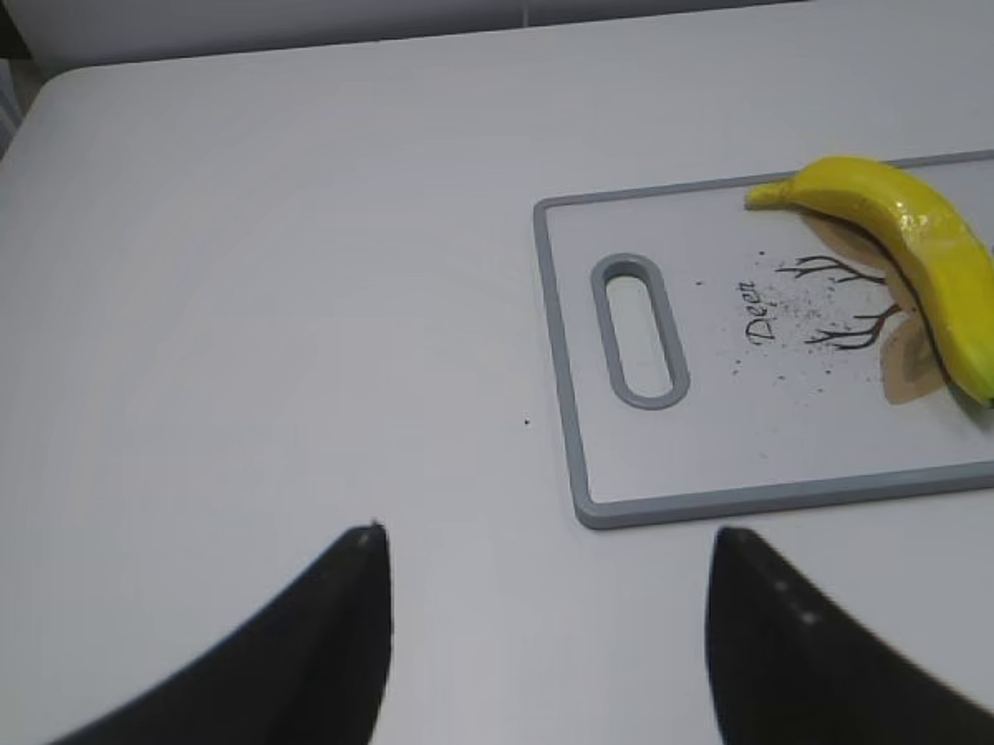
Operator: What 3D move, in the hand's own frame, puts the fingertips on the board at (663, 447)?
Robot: Shift 5.8cm to the right, 9.8cm down and 25.3cm forward.
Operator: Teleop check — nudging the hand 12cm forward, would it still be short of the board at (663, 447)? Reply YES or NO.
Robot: YES.
